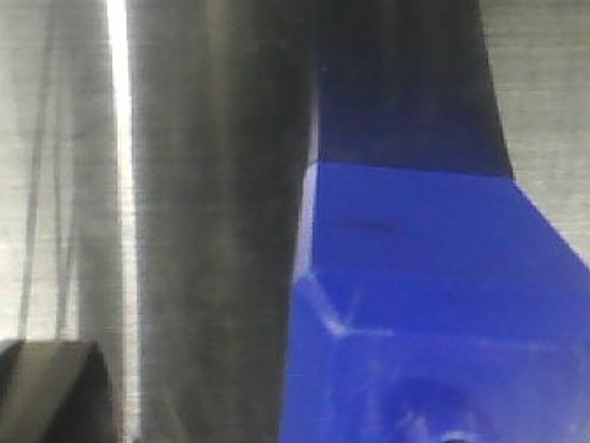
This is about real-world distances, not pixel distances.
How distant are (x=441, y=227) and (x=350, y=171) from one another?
0.034 metres

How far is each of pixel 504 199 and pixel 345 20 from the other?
0.144 ft

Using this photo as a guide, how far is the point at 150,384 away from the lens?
17.6 centimetres

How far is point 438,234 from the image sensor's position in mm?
126

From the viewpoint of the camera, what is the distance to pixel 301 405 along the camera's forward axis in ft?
0.359

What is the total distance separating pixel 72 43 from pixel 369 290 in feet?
0.275

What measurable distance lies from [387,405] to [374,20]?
81 mm

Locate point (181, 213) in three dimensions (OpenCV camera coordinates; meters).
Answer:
(-0.022, -0.001, 0.169)

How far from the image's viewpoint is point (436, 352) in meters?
0.101

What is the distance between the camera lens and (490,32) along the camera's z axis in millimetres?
159

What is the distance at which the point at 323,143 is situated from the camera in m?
0.164

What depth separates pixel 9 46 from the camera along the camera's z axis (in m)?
0.161

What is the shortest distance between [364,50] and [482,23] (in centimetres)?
2.2

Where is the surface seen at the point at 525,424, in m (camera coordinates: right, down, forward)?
(0.028, 0.025, 0.103)

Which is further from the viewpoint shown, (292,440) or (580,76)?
(580,76)

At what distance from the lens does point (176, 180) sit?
16.7cm

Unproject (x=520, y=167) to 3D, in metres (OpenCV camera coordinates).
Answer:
(0.044, -0.010, 0.165)

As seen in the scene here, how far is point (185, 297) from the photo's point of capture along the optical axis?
17.2 cm

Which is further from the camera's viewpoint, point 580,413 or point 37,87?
point 37,87

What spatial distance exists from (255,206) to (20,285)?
0.155 feet
